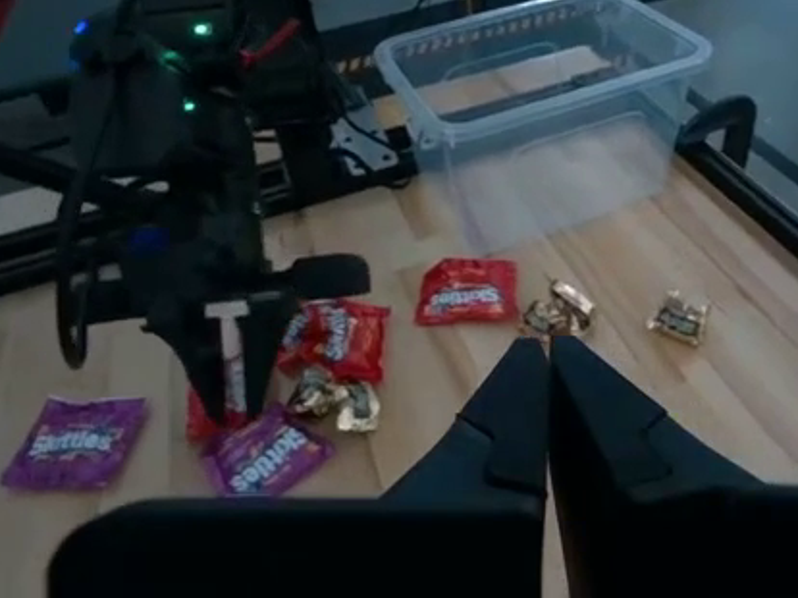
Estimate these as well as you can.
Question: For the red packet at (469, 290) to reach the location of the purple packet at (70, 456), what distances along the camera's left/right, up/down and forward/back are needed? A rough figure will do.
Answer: 11 inches to the left, then 4 inches down, then 3 inches back.

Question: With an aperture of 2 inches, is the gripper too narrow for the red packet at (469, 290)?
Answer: Yes.

